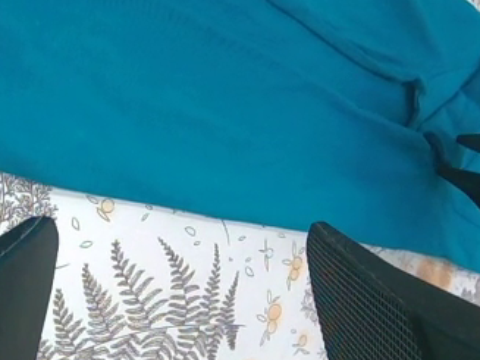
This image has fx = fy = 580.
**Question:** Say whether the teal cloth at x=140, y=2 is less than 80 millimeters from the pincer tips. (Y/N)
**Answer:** N.

